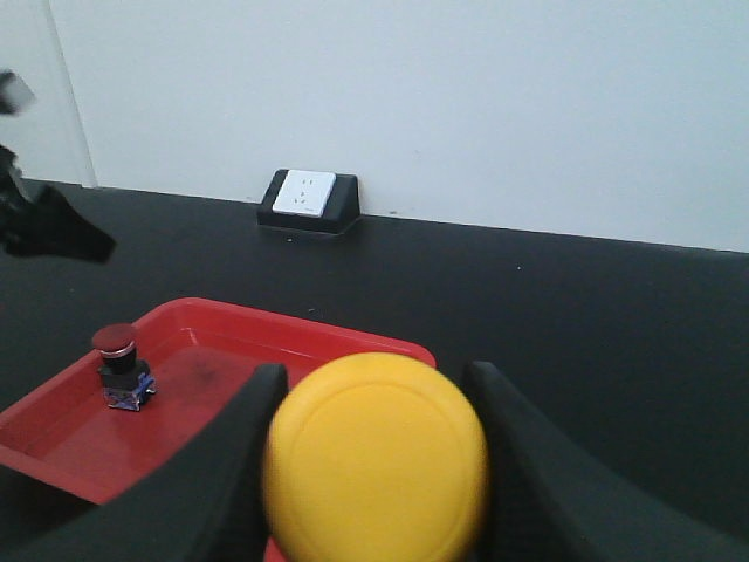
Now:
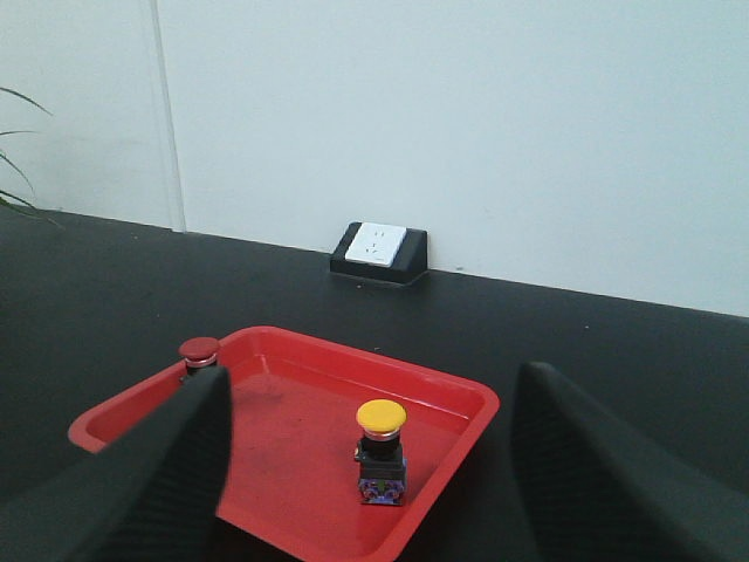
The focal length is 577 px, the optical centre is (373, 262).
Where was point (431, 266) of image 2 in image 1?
[363, 211]
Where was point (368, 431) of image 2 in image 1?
hidden
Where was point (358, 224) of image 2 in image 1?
[285, 171]
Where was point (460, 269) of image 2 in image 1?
[393, 213]
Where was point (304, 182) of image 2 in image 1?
[222, 128]
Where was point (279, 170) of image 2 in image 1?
[192, 116]
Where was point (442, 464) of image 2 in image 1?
hidden
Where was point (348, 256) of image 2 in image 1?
[276, 208]
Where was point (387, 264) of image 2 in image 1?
[318, 214]
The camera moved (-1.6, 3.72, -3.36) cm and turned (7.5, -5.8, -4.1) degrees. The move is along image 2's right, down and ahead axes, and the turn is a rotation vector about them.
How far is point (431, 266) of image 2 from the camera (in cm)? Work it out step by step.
Same point in image 1: (363, 211)
Lens distortion: small
Without the rotation = (363, 211) rotated by (-7.5, 5.8, 4.1) degrees = (422, 288)
Parallax in y = 288 - 266 = 22 px
Pixels from centre = 288 - 262 = 26 px
Depth = (focal length × move down - pixels from centre × move ahead) / parallax = (577 × 3.72 - 26 × (-3.36)) / 22 = (2146.44 - (-87.36)) / 22 = 2233.8 / 22 = 101.5 cm
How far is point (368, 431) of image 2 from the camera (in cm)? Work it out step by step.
Same point in image 1: hidden, so can't triangulate
Depth ≈ 44.2 cm
